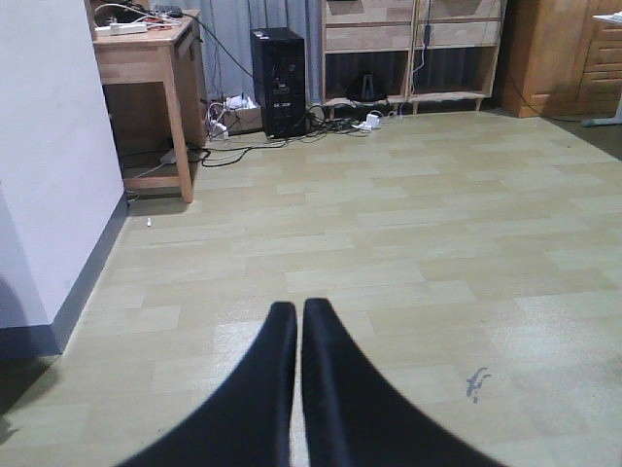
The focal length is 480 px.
Is point (368, 86) nearer to the camera than point (355, 352), or the other way round?
1: point (355, 352) 2: point (368, 86)
Answer: 1
How much distance separates the camera from point (486, 21)?
1: 3.1 m 2: 1.9 m
Answer: 1
Is point (290, 61) nearer to the camera than point (518, 185), or the other way round?
1: point (518, 185) 2: point (290, 61)
Answer: 1
What is the distance between point (486, 21) and point (368, 86), measured point to point?
1: 0.4 m 2: 0.8 m
Answer: 2
I need the actual distance from point (355, 352) to point (535, 97), not the on-screen one.
1: 20.6 m 2: 11.4 m 3: 3.5 m 4: 6.3 m
Answer: 3
Determine whether point (535, 97) is positioned at a distance of less than 4 m from the camera.
1: Yes 2: No
Answer: 1
Find the distance between point (109, 212) and the camera.
1: 3.9 m 2: 0.9 m 3: 1.9 m
Answer: 3
